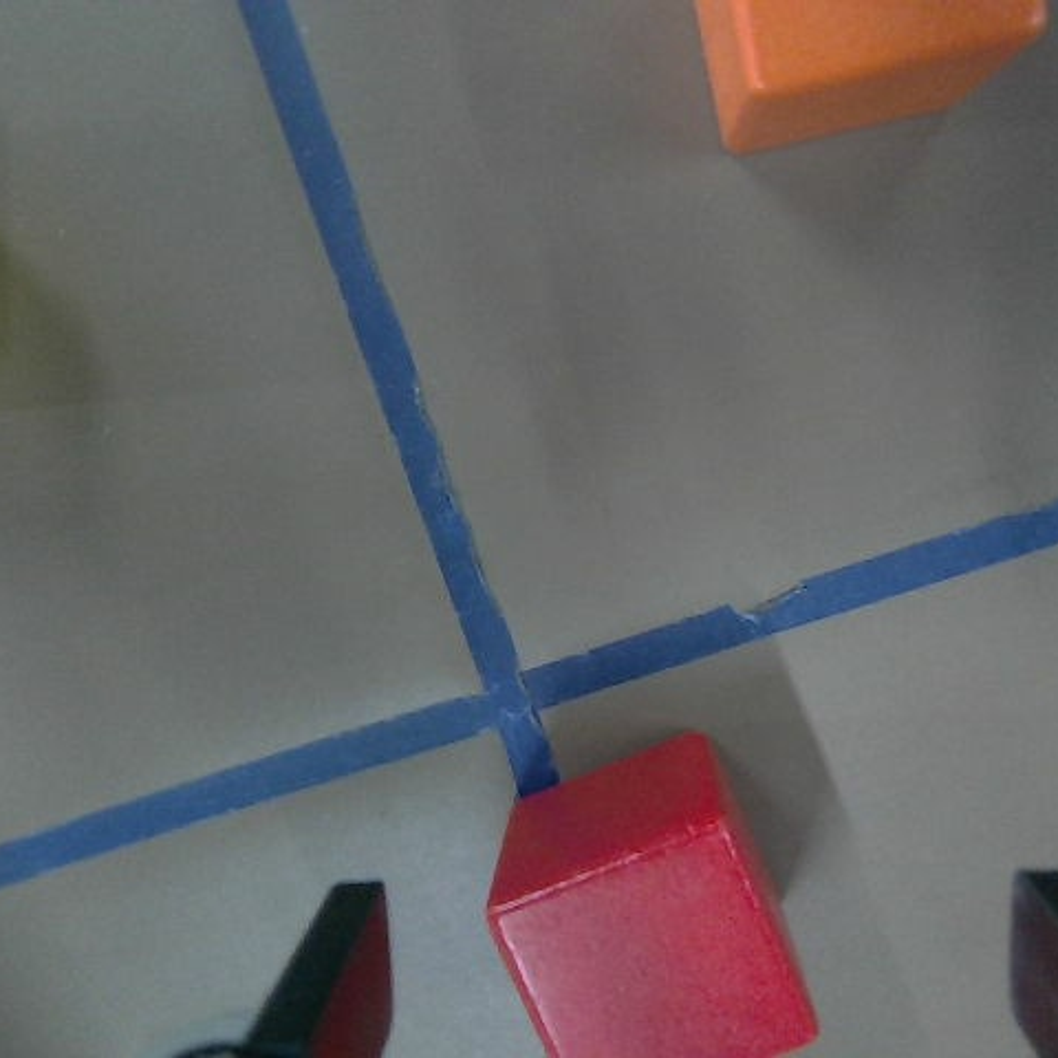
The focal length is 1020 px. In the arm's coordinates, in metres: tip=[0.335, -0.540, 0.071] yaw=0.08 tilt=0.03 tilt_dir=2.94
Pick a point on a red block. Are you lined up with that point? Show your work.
Red block: pixel (635, 909)
Going straight down, the gripper lands at: (688, 839)
Error right in the image ≈ -0.009 m
Error up in the image ≈ -0.013 m
Image right, in the arm's axes = (cos(yaw), sin(yaw)) = (cos(0.08), sin(0.08)) = (0.997, 0.080)
Image up, in the arm's axes = (-sin(yaw), cos(yaw)) = (-0.080, 0.997)
Move = error right · image right + error up · image up = -0.009 · (0.997, 0.080) + (-0.013) · (-0.080, 0.997) = (-0.008, -0.014) m
New position = tip + move = (0.335, -0.540) + (-0.008, -0.014) = (0.327, -0.554) m
Length of the move = √((-0.008)² + (-0.014)²) = 0.016 m
Lined up (within 0.02 m)? 0.016 < 0.02, so yes
